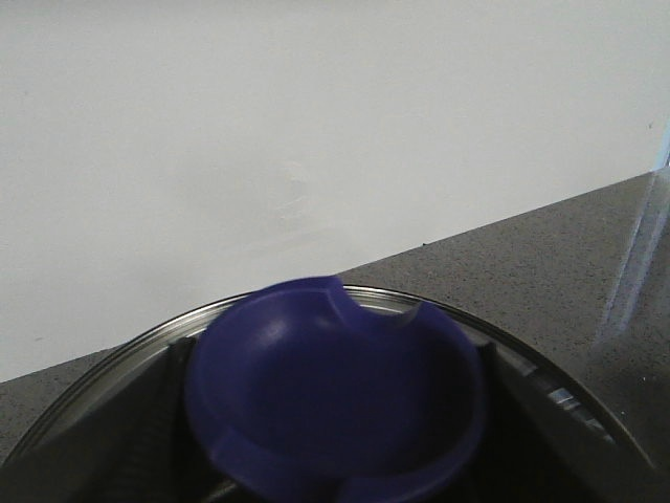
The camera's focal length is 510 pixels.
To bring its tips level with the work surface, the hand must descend 192 millimeters.
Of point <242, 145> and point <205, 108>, point <205, 108> is higher.
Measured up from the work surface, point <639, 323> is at 0 millimeters.
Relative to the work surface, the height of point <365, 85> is 168 millimeters.
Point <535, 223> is 0 millimeters above the work surface.
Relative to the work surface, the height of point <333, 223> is 52 millimeters.
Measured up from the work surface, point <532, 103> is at 126 millimeters.
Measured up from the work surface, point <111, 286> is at 52 millimeters.
